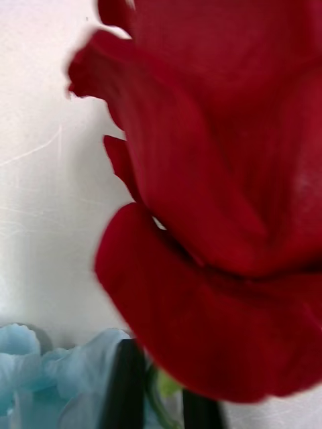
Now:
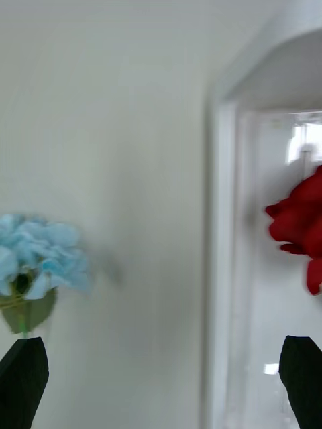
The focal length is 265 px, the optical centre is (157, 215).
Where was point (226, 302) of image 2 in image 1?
out of view
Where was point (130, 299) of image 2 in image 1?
out of view
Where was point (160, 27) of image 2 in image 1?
out of view
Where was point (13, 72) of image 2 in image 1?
out of view
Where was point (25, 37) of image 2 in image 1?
out of view
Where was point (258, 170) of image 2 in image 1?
out of view
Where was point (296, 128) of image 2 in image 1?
out of view
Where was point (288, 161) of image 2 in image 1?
out of view
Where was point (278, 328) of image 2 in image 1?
out of view
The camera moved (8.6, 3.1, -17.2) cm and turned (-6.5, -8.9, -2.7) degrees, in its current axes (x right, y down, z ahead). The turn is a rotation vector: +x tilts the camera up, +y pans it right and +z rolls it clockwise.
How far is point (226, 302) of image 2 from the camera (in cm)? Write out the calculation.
In image 1: out of view, so can't triangulate
Depth ≈ 23.9 cm
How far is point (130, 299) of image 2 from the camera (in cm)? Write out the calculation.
In image 1: out of view, so can't triangulate
Depth ≈ 28.2 cm
